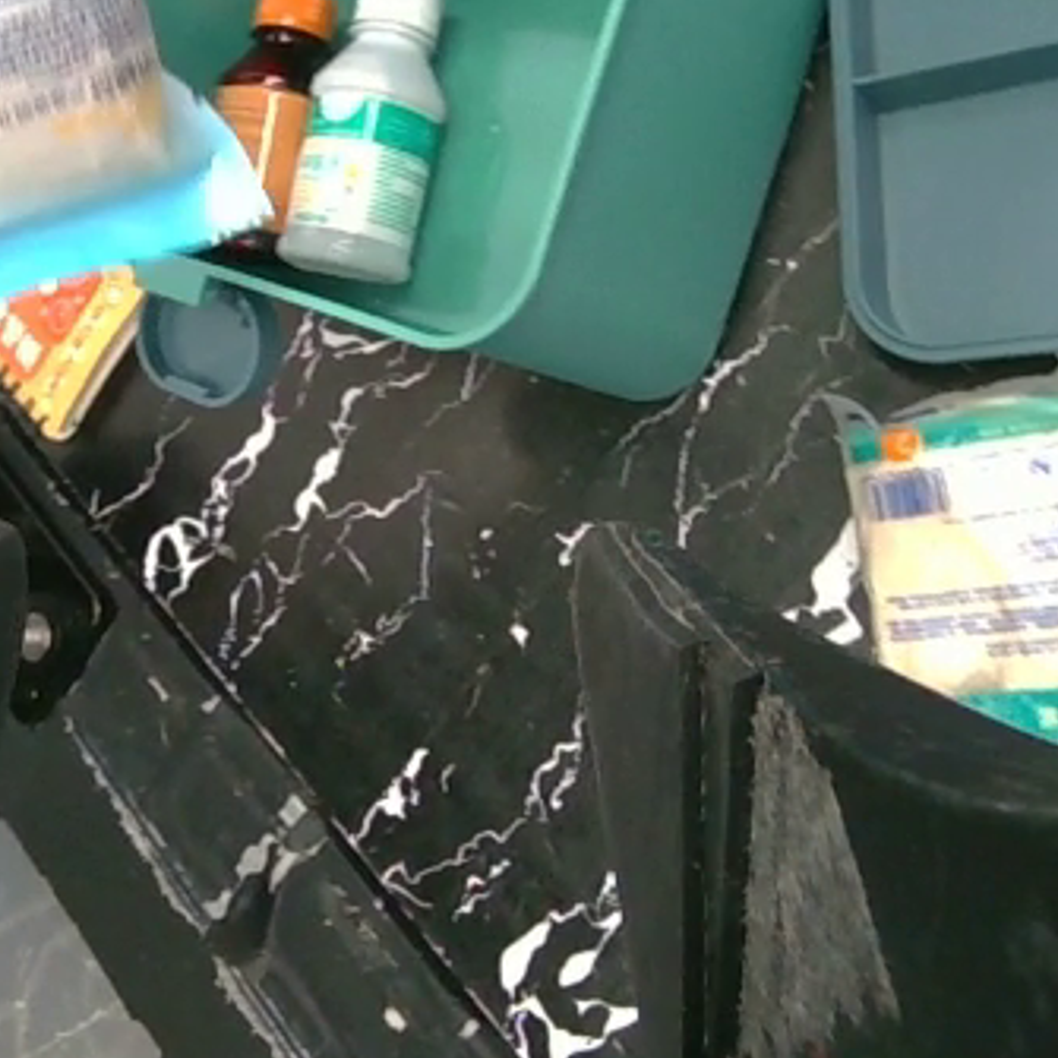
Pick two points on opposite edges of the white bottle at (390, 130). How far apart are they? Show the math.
True size: about 4.2 cm
Opposite edges: (313, 114), (437, 140)
Size in the image = sqrt((437 - 313)^2 + (140 - 114)^2) = 127 px
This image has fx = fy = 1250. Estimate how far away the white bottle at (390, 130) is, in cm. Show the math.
Depth = focal length * true size / size in the image = 1250 * 4.2 / 127 = 41.3 cm
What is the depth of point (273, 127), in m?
0.428
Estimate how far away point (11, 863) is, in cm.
51.9
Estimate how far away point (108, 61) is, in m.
0.235
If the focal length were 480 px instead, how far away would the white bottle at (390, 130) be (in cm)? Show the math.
Depth = focal length * true size / size in the image = 480 * 4.2 / 127 = 15.9 cm
